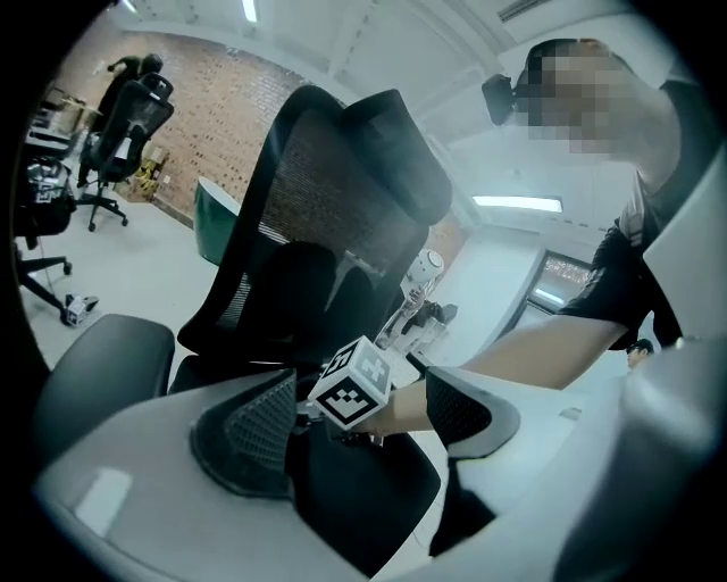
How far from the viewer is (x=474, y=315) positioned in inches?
91.34

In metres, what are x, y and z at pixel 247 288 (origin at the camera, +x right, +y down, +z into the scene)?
(-0.197, -0.002, 0.259)

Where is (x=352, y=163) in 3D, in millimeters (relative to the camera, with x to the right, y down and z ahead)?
(-22, -249, 294)

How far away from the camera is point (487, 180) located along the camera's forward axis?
188.7 centimetres

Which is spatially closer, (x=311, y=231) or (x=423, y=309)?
(x=311, y=231)

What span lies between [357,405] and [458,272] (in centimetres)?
321.8

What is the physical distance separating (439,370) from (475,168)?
2895mm

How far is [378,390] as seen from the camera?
172mm

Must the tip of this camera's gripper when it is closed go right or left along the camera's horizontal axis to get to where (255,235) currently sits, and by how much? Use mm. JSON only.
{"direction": "left", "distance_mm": 179}

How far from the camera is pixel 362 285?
17.02 inches

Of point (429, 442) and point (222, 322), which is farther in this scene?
point (429, 442)

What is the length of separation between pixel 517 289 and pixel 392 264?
8.343 ft

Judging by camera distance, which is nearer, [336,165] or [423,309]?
[336,165]

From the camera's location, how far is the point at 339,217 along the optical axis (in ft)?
1.071

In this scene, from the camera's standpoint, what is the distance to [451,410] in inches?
3.17

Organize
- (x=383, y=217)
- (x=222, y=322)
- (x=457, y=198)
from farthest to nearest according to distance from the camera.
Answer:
(x=457, y=198) → (x=383, y=217) → (x=222, y=322)

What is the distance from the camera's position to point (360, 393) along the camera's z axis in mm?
164

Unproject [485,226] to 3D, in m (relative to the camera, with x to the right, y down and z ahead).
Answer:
(2.272, -1.165, 2.712)

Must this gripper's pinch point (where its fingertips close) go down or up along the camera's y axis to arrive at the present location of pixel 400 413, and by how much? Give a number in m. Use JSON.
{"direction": "down", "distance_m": 0.095}

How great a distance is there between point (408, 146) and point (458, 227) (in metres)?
3.098

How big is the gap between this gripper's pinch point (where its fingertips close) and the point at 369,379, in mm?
78

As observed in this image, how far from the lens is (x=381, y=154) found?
30.7 cm

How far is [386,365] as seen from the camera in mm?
219

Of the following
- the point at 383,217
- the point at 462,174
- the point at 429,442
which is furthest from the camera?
the point at 462,174

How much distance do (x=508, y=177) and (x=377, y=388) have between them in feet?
9.341

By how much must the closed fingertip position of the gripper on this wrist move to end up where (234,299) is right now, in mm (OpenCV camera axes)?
(-225, -36, 140)

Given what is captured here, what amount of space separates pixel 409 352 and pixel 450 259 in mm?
3050
